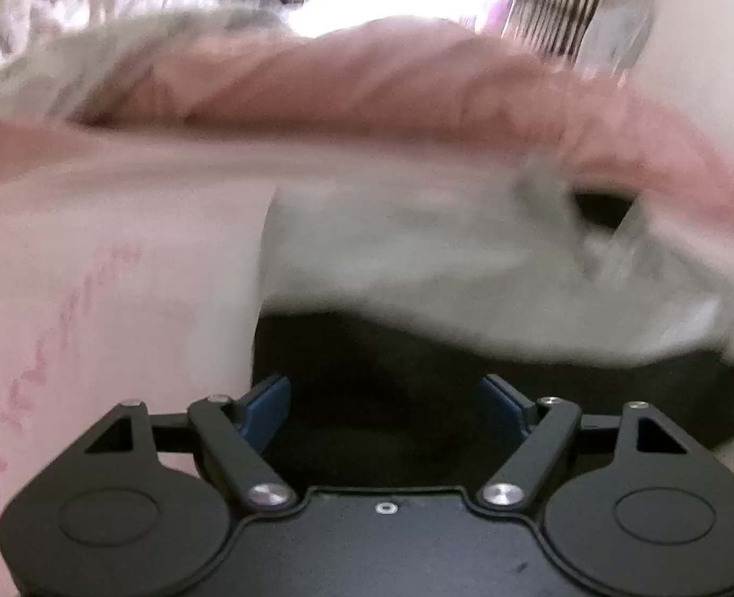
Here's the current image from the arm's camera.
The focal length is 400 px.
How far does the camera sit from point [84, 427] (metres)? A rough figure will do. Approximately 0.14 m
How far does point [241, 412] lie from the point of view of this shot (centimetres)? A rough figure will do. Approximately 10 cm
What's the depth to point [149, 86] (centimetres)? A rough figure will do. Approximately 34 cm
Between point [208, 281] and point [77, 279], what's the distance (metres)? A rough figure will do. Approximately 0.09 m
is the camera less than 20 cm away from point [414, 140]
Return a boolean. False
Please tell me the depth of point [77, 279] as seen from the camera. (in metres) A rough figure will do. Approximately 0.19 m
